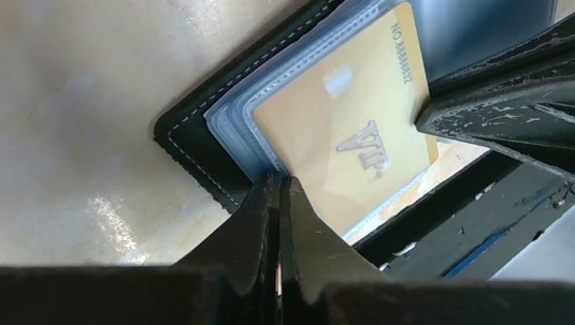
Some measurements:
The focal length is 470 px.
Prompt: Check whether the spot at (314, 223) lies at a greater depth than the spot at (377, 301).
Response: yes

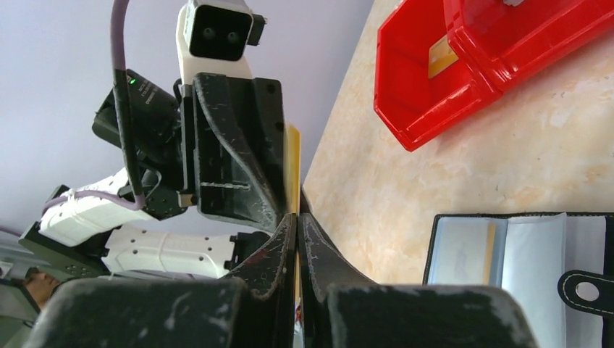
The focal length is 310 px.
Prompt: Check whether the spot at (228, 213) lies at a greater depth than the red bin at (413, 109).
Response: no

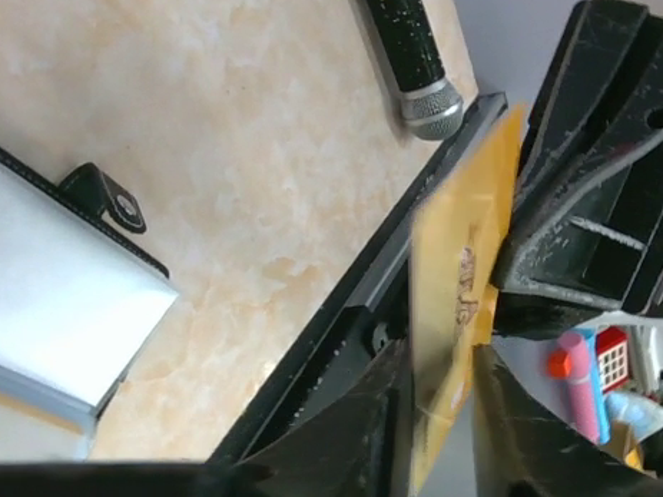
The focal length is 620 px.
Prompt: Check whether the spot at (89, 300) lies at a greater depth than the spot at (461, 290).
Response: yes

